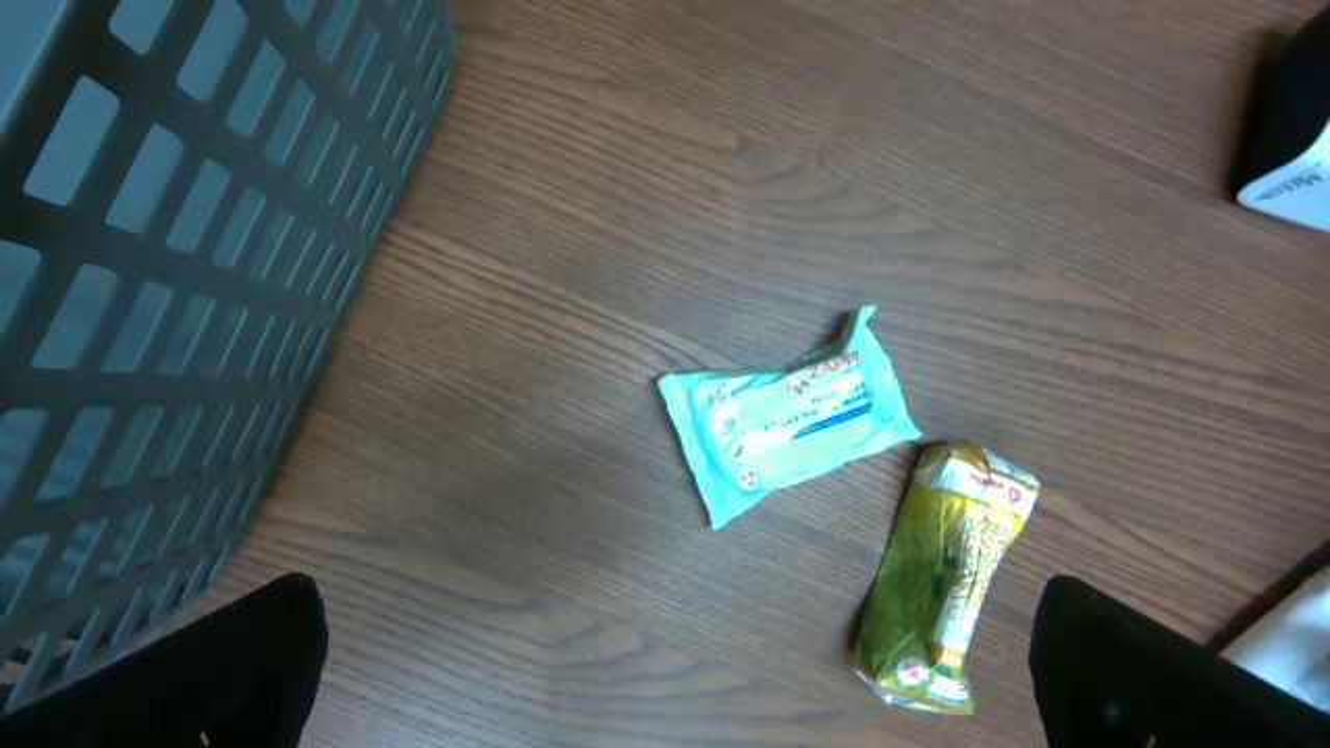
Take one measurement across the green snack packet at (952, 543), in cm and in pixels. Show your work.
Actual size ≈ 13.7 cm
Edges: (905, 705), (982, 446)
Size in the image = sqrt((982 - 905)^2 + (705 - 446)^2) = 270 px
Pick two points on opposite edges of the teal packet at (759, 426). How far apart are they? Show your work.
Actual size ≈ 12.3 cm
Edges: (686, 454), (894, 375)
Size in the image = sqrt((894 - 686)^2 + (454 - 375)^2) = 222 px
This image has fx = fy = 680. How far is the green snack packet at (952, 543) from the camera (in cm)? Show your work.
Depth = focal length * actual size / size in the image = 680 * 13.7 / 270 = 34.5 cm
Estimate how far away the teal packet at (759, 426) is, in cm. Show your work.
Depth = focal length * actual size / size in the image = 680 * 12.3 / 222 = 37.7 cm
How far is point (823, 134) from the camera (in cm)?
39.2
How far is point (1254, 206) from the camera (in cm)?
40.8
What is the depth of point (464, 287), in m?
0.369
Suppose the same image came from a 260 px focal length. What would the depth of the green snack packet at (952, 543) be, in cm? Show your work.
Depth = focal length * actual size / size in the image = 260 * 13.7 / 270 = 13.2 cm
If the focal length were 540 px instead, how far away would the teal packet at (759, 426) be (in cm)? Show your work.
Depth = focal length * actual size / size in the image = 540 * 12.3 / 222 = 29.9 cm
